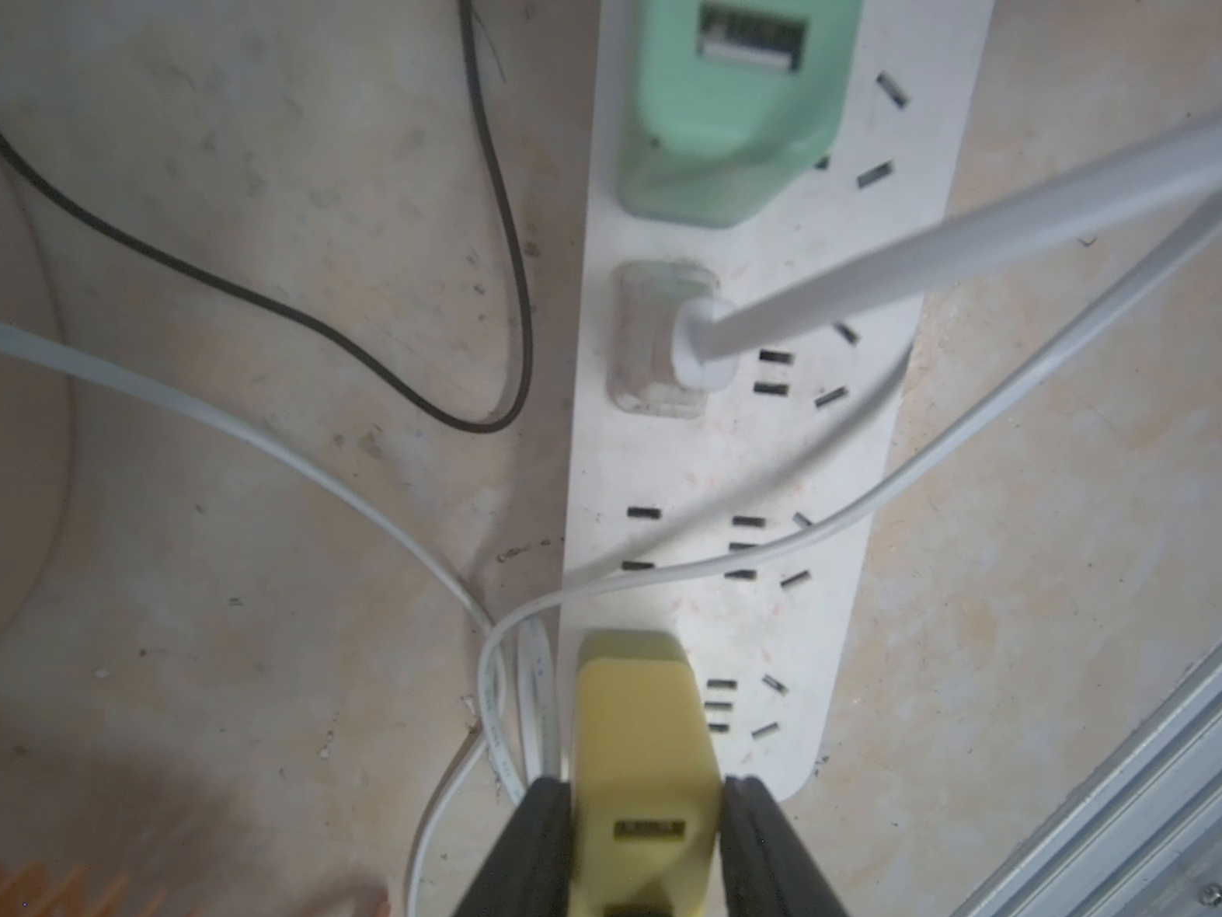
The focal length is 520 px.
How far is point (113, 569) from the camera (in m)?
0.13
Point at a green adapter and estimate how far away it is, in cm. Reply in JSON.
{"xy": [745, 66], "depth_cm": 6.0}
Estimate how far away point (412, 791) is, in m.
0.16
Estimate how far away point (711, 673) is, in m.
0.12
